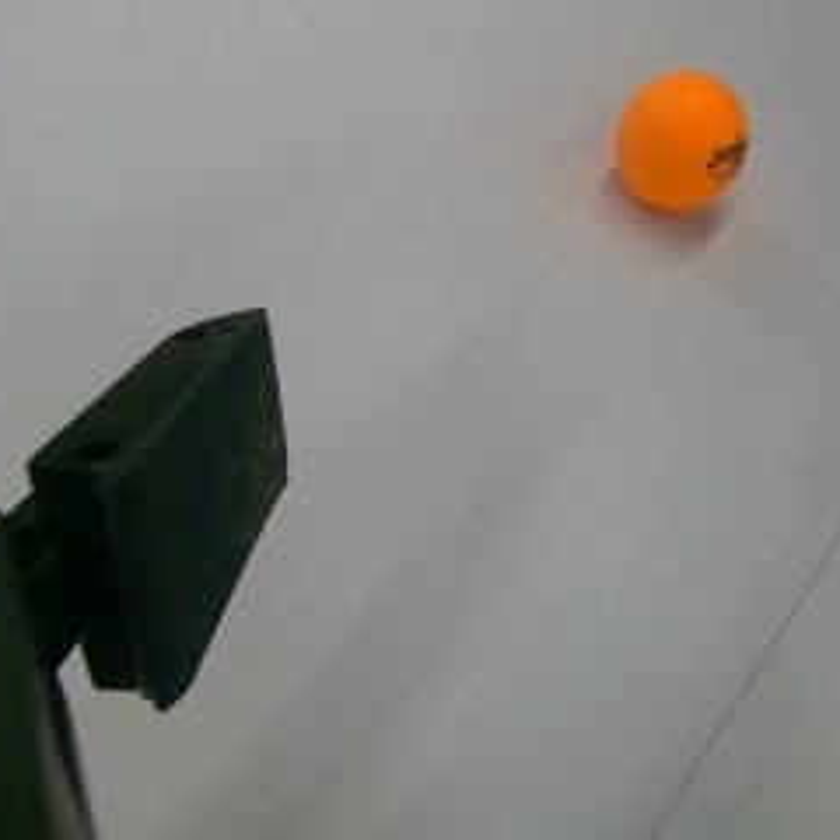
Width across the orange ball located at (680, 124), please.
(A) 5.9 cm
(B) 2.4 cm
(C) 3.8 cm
C
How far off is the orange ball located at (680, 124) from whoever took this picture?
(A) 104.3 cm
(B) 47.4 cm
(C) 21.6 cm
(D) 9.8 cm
C
